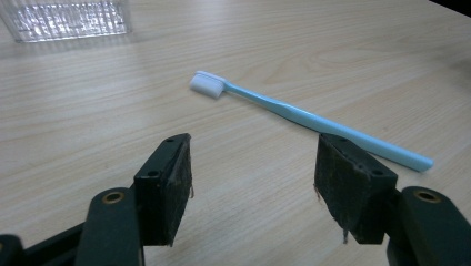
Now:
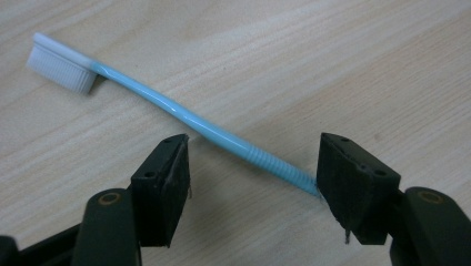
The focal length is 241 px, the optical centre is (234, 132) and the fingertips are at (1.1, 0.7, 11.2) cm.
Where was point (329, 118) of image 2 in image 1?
[351, 119]
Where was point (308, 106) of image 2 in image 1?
[337, 113]
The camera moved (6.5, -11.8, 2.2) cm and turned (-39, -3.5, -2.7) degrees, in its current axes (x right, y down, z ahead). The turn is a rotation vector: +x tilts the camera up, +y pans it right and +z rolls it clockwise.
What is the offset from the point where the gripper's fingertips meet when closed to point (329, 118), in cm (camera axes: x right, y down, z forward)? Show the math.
Match in image 1: (351, 119)
Lens distortion: small
Corrected for the turn = (351, 119) rotated by (39, 3.5, 2.7) degrees = (420, -81)
Disparity in y = -81 − 118 = -199 px
Pixels from centre = -81 − 132 = -213 px
Depth = (focal length × move down − pixels from centre × move ahead) / disparity = (241 × (-11.8) − (-213) × 2.2) / (-199) = (-2843.8 − (-468.6)) / (-199) = -2375.2 / (-199) = 11.9 cm
Right of the camera = (x − centre x) × depth / focal length = (329 − 234) × 11.9 / 241 = 4.7 cm
Down from the camera = (y − centre y) × depth / focal length = (118 − 132) × 11.9 / 241 = -0.7 cm
From the fingertips = (right, down, depth) − fingertips = (4.7, -0.7, 11.9) − (1.1, 0.7, 11.2) = (3.6, -1.4, 0.7) cm
Between the fingers? maybe
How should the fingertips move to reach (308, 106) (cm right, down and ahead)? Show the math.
Match in image 1: (337, 113)
Lens distortion: small
Corrected for the turn = (337, 113) rotated by (39, 3.5, 2.7) degrees = (404, -93)
Disparity in y = -93 − 106 = -199 px
Pixels from centre = -93 − 132 = -225 px
Depth = (focal length × move down − pixels from centre × move ahead) / disparity = (241 × (-11.8) − (-225) × 2.2) / (-199) = (-2843.8 − (-495)) / (-199) = -2348.8 / (-199) = 11.8 cm
Right of the camera = (x − centre x) × depth / focal length = (308 − 234) × 11.8 / 241 = 3.6 cm
Down from the camera = (y − centre y) × depth / focal length = (106 − 132) × 11.8 / 241 = -1.3 cm
From the fingertips = (right, down, depth) − fingertips = (3.6, -1.3, 11.8) − (1.1, 0.7, 11.2) = (2.5, -2.0, 0.6) cm
Between the fingers? maybe
